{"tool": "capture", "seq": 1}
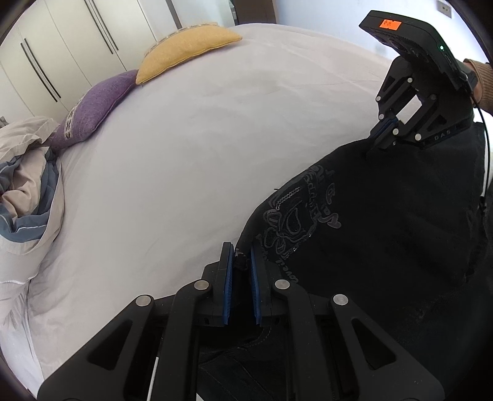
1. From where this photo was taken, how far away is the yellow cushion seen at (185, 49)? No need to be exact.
55 centimetres
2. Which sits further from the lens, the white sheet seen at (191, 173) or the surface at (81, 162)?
the surface at (81, 162)
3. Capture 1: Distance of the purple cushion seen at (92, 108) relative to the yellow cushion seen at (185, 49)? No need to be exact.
41 centimetres
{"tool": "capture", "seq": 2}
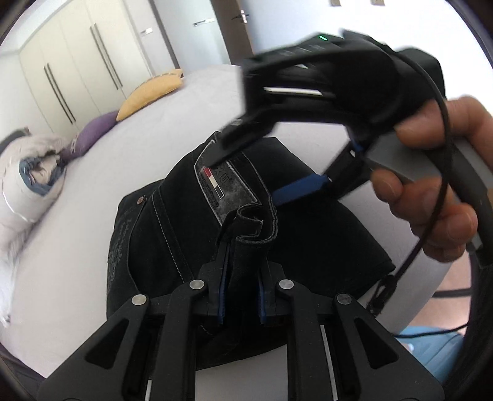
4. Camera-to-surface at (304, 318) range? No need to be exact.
6 centimetres
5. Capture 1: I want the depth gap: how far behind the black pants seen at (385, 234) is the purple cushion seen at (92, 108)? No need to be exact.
27 centimetres
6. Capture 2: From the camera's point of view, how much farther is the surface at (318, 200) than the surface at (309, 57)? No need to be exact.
11 centimetres
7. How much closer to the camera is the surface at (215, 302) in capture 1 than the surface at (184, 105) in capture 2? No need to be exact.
57 centimetres
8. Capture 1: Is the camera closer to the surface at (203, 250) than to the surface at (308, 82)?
yes
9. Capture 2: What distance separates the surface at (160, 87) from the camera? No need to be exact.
90 centimetres
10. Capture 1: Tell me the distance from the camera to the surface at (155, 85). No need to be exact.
53 centimetres
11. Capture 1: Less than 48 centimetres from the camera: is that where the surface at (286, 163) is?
yes
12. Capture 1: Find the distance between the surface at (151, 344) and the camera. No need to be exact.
5 centimetres
